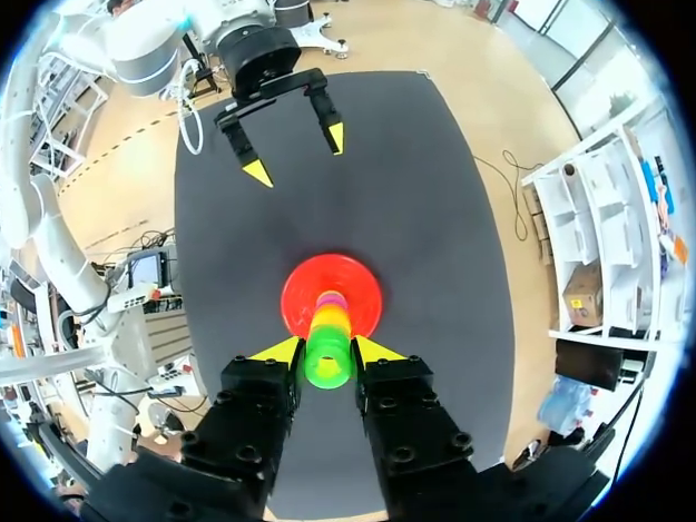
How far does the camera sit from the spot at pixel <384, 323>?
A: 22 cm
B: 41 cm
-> B
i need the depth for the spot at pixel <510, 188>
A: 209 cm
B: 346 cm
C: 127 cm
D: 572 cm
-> C
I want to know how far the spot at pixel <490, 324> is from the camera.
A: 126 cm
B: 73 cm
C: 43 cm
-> C
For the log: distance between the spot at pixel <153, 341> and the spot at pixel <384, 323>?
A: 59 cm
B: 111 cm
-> A
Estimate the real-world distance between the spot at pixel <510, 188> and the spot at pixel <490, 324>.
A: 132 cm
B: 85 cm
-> A
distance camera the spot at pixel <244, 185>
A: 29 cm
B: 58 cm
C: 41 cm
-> C
